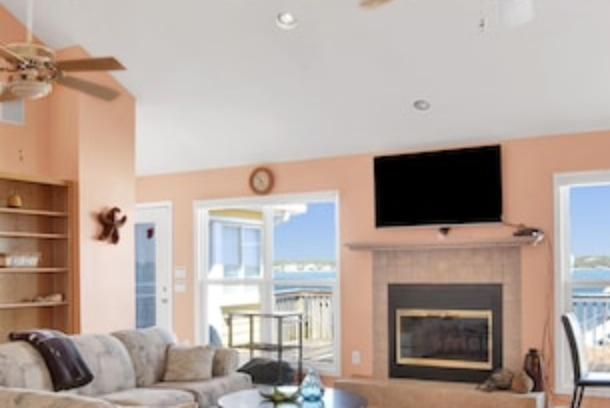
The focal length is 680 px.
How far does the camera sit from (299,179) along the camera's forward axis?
24.6 ft

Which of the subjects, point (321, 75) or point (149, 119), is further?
point (149, 119)

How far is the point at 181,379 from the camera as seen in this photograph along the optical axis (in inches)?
210

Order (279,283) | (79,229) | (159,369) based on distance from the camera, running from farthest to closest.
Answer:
(279,283), (79,229), (159,369)

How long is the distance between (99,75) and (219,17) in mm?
1706

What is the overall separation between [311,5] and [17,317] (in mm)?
3912

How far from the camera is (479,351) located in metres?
6.42

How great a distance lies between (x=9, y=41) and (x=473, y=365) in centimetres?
538

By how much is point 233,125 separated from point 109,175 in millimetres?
1366

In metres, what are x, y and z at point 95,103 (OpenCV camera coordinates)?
(-2.06, -0.97, 6.70)

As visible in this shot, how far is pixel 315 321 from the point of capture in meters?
7.65

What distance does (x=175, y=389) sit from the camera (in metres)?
5.00

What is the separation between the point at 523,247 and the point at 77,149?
432 cm

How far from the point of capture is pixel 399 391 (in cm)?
626

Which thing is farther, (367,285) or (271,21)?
(367,285)

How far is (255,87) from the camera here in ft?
21.1

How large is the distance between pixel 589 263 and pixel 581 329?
61 cm

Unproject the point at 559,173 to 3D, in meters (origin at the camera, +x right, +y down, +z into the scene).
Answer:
(2.28, -0.26, 6.19)

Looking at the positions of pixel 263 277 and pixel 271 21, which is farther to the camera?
pixel 263 277

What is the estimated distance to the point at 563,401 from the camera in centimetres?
599

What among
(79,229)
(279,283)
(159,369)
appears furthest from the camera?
(279,283)

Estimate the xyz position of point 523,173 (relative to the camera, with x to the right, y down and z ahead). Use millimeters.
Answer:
(2008, -269, 6350)

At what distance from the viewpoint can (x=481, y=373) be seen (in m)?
6.35
